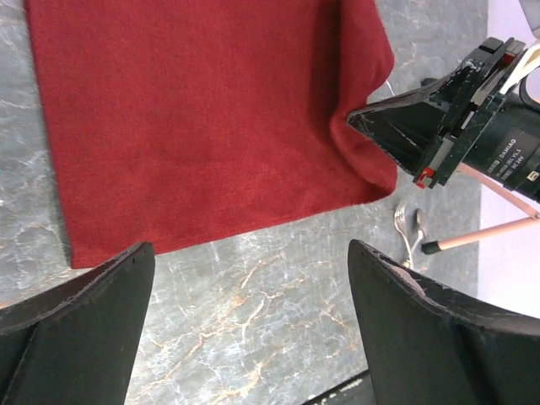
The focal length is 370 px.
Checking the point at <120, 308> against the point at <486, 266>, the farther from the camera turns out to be the point at <486, 266>.
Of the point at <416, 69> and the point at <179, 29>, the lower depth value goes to the point at <179, 29>.
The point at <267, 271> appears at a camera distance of 14.4 inches.
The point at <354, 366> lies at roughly 18.8 inches from the camera.
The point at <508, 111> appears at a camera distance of 9.6 inches.
